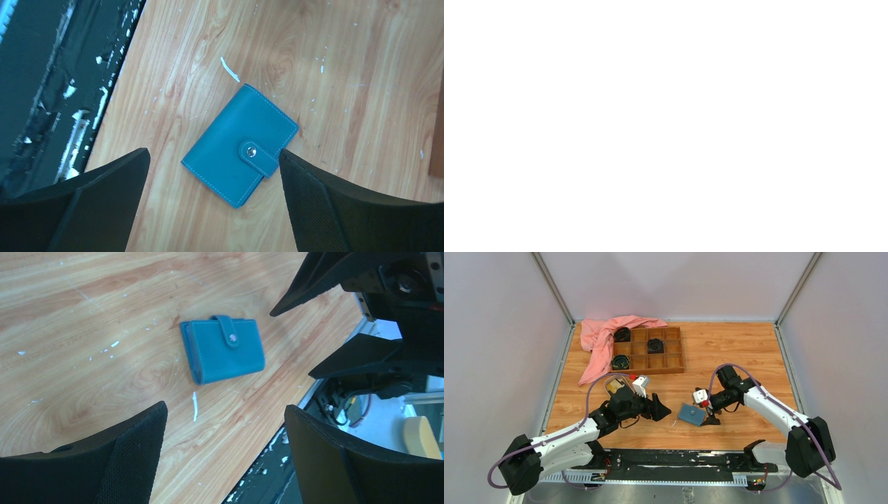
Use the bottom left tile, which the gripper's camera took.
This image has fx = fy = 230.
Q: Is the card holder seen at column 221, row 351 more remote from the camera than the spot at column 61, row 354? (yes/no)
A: Yes.
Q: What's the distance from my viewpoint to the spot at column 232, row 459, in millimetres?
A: 284
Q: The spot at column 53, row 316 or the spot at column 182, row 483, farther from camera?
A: spot at column 182, row 483
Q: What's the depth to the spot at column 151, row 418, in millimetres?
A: 122
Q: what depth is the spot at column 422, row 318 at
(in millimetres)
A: 183
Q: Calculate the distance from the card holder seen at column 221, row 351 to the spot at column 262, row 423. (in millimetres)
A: 123
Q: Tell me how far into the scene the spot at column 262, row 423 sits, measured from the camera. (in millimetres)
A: 325
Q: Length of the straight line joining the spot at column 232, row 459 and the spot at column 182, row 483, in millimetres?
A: 69
